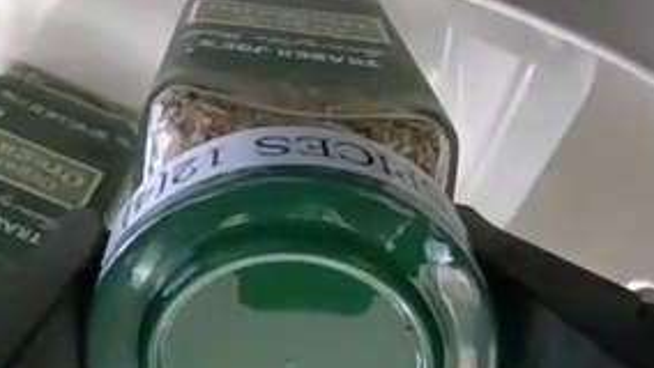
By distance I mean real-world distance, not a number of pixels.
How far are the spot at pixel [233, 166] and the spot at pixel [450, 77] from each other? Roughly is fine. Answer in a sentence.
It comes to 5 inches.
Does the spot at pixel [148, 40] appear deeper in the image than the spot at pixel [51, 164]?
yep
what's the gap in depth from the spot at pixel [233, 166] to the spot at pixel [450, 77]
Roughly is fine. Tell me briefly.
Just about 4 inches.
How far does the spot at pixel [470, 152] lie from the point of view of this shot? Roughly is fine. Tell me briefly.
Around 8 inches.
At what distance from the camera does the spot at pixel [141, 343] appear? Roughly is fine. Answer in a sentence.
The spot at pixel [141, 343] sits about 3 inches away.
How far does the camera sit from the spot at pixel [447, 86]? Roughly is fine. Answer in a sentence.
That's 7 inches.
